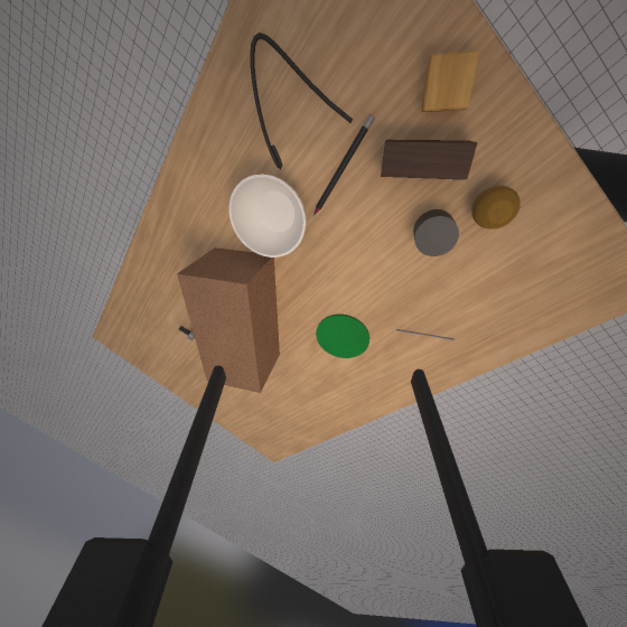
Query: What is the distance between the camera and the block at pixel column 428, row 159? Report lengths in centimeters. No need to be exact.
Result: About 27 centimeters from the camera.
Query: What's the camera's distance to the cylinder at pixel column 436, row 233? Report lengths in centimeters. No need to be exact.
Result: Around 31 centimeters.
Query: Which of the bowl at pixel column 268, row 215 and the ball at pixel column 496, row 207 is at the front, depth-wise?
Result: The ball sits closer.
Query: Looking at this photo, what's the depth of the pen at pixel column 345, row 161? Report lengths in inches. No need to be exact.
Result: That's 12 inches.
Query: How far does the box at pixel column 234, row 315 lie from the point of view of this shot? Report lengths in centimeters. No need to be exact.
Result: Somewhere near 37 centimeters.
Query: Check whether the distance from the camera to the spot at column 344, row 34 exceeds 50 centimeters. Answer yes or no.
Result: No.
